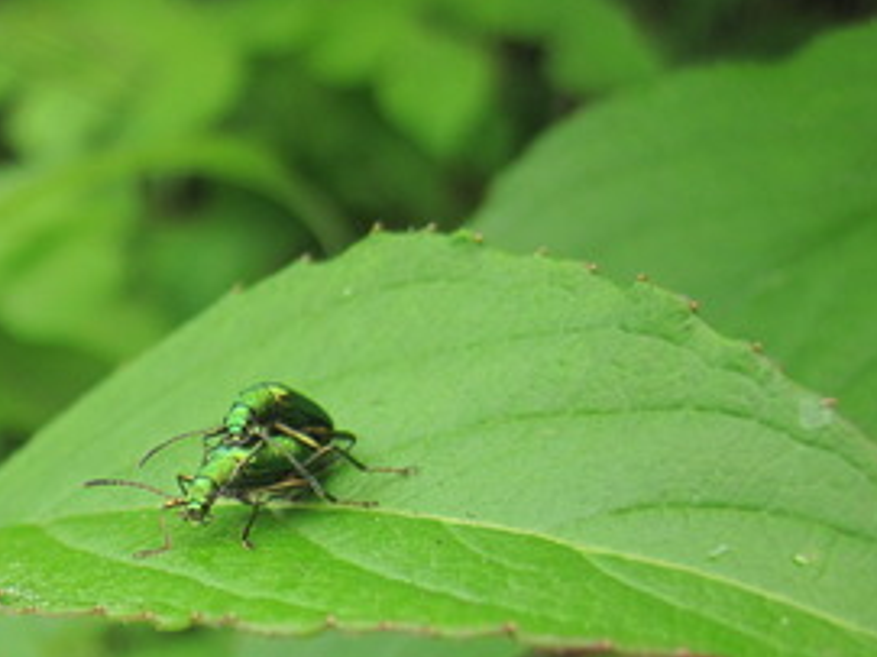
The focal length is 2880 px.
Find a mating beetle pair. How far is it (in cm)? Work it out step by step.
Location: (257, 461)
Endpoints: (88, 487), (351, 435)
Size in pixels = √((351 − 88)² + (487 − 435)²) = 268 px
True size ≈ 1.3 cm
Depth = focal length × true size / size in pixels = 2880 × 1.3 / 268 = 14.0 cm
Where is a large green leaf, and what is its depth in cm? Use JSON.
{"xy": [820, 208], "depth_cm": 17.1}
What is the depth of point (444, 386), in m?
0.138
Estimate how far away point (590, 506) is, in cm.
12.9
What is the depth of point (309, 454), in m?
0.138
